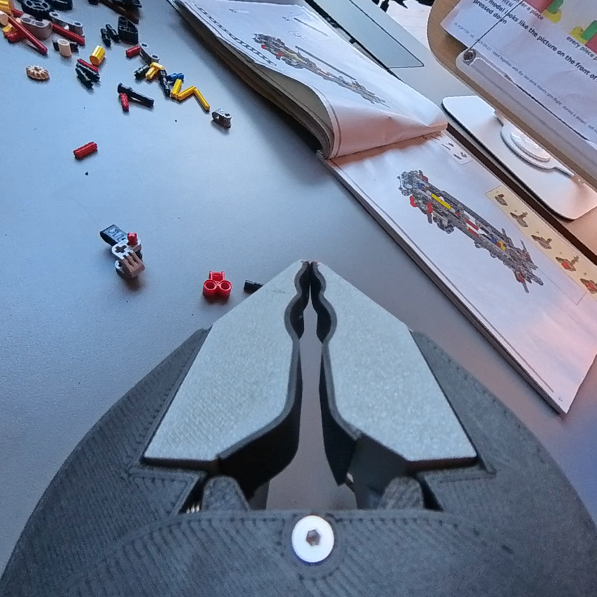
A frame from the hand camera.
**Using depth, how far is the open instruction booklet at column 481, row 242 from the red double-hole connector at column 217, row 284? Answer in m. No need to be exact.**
0.24 meters.

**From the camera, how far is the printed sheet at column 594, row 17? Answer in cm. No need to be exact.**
31 centimeters.

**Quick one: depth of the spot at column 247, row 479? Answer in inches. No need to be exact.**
3 inches.

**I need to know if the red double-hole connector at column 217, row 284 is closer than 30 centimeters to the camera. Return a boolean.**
True

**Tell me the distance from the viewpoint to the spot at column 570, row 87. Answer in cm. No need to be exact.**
32 centimeters.

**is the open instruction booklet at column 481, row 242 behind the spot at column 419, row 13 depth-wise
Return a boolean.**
False

